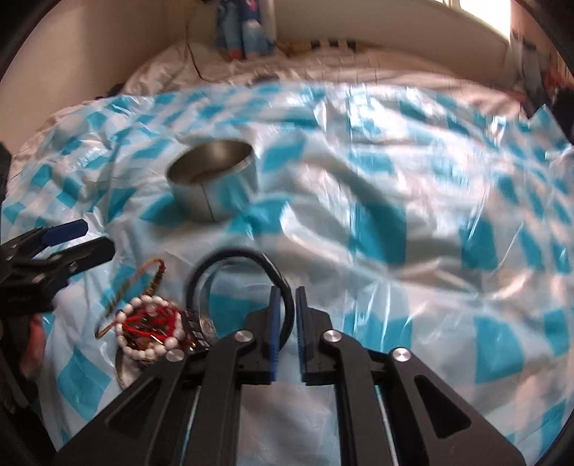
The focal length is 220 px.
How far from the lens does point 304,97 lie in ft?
1.435

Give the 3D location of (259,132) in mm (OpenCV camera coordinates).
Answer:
(-46, -171, 318)

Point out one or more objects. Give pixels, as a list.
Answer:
- black band [237, 265]

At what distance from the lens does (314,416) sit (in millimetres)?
100

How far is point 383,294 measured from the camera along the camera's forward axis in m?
0.152

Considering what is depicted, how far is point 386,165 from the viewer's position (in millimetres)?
236

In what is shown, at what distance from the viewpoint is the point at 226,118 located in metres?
0.387

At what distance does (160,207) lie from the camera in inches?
9.07

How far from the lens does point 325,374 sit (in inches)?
2.55

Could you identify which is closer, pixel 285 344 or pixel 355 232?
pixel 285 344

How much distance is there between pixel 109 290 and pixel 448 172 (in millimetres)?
419

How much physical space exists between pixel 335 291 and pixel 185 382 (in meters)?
0.123

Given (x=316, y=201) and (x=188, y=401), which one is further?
(x=316, y=201)

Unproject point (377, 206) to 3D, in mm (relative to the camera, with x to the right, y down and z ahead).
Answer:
(84, -32, 195)

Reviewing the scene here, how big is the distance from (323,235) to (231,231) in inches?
3.30

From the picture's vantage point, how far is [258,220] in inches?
7.97

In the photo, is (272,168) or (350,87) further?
(350,87)

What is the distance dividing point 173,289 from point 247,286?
0.068 m
